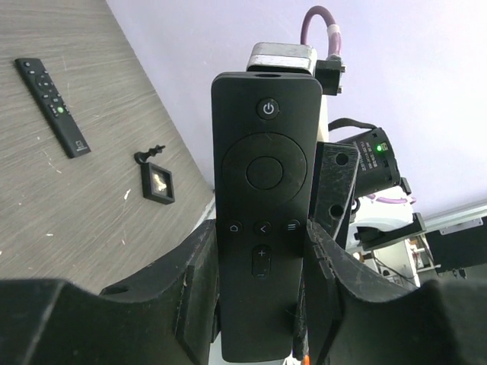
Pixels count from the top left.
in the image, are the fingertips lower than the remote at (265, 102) Yes.
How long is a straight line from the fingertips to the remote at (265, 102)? 6.0 centimeters.
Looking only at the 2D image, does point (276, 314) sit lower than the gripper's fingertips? Yes.
